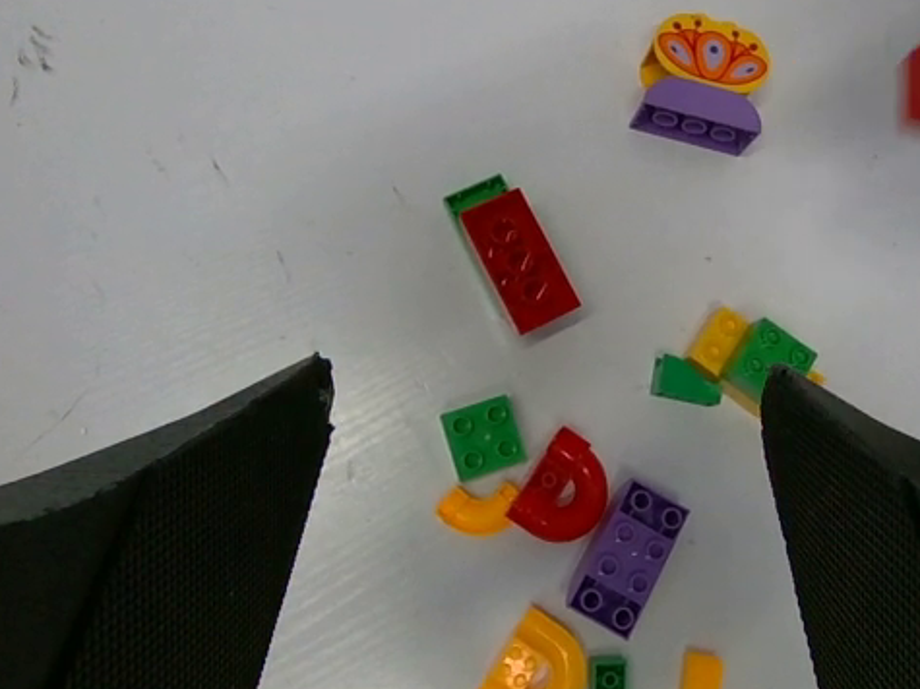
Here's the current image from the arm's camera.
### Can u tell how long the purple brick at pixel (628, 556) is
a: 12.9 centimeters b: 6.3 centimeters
b: 6.3 centimeters

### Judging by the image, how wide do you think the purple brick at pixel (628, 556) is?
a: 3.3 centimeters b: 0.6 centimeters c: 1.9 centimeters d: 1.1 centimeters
a: 3.3 centimeters

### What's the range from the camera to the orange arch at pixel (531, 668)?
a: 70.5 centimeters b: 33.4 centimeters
b: 33.4 centimeters

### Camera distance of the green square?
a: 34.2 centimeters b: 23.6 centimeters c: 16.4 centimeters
a: 34.2 centimeters

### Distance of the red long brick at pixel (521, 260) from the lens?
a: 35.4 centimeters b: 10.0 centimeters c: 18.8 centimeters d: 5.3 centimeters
a: 35.4 centimeters

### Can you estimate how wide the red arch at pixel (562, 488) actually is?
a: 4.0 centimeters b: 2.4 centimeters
a: 4.0 centimeters

